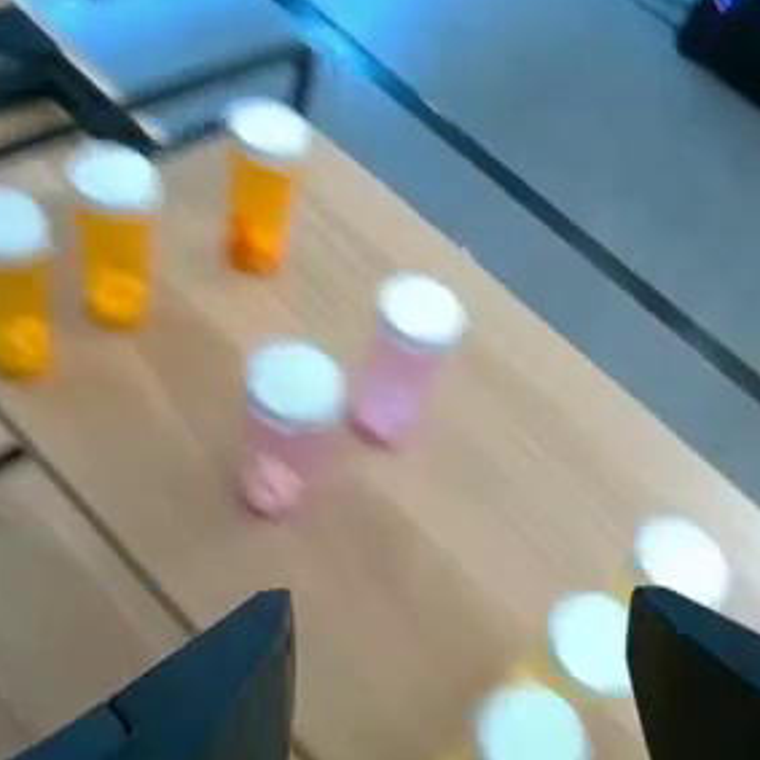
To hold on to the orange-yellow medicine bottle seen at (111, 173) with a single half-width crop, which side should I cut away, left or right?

right

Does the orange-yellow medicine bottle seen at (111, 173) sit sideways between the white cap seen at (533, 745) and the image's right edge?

no

